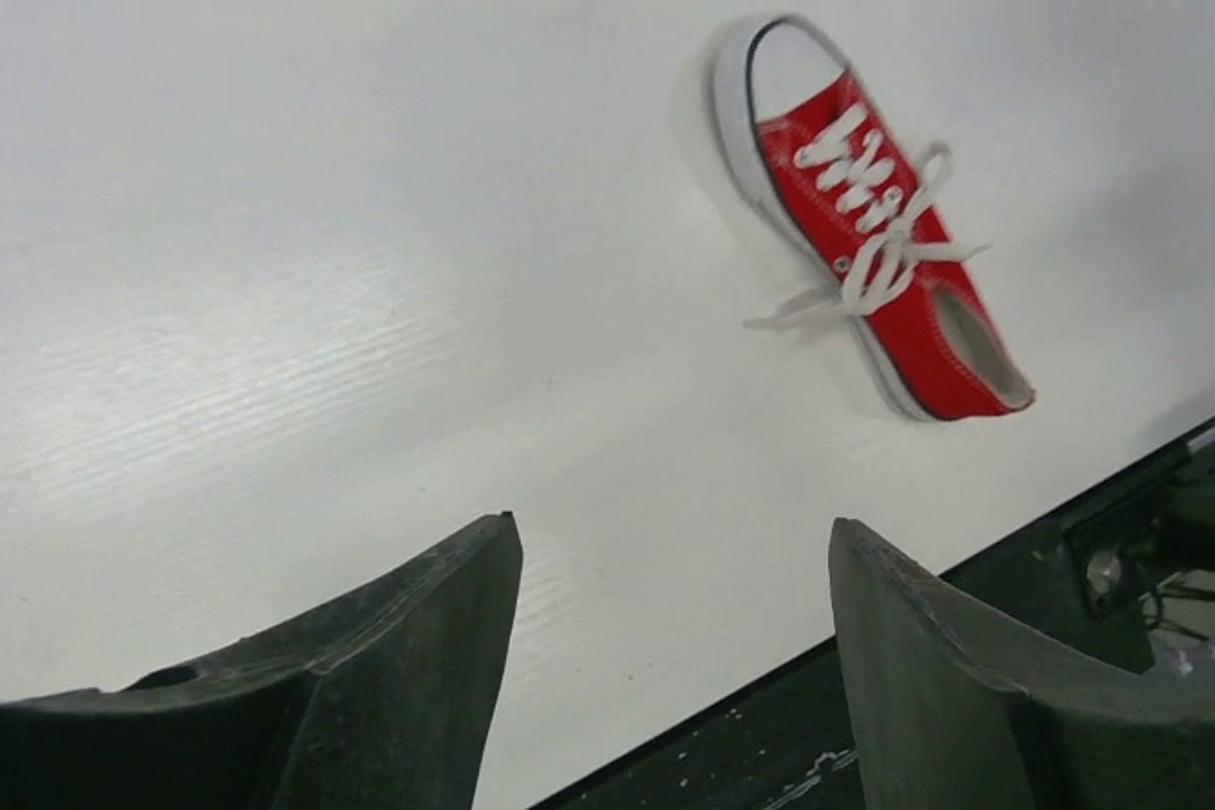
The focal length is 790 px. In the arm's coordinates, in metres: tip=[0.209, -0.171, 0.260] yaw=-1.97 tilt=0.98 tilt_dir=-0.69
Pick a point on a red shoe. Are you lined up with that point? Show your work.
Red shoe: at (827, 172)
Where the gripper would land if lowered straight down: (491, 491)
Error right in the image ≈ 0.160 m
Error up in the image ≈ 0.165 m
Image right, in the arm's axes = (cos(yaw), sin(yaw)) = (cos(-1.97), sin(-1.97)) = (-0.389, -0.921)
Image up, in the arm's axes = (-sin(yaw), cos(yaw)) = (0.921, -0.389)
Move = error right × image right + error up × image up = 0.160 × (-0.389, -0.921) + 0.165 × (0.921, -0.389) = (0.090, -0.212) m
Goal = tip + move = (0.209, -0.171) + (0.090, -0.212) = (0.299, -0.383) m
Length of the move = √(0.090² + (-0.212)²) = 0.230 m
Lined up (within 0.02 m)? 0.230 ≥ 0.02, so no
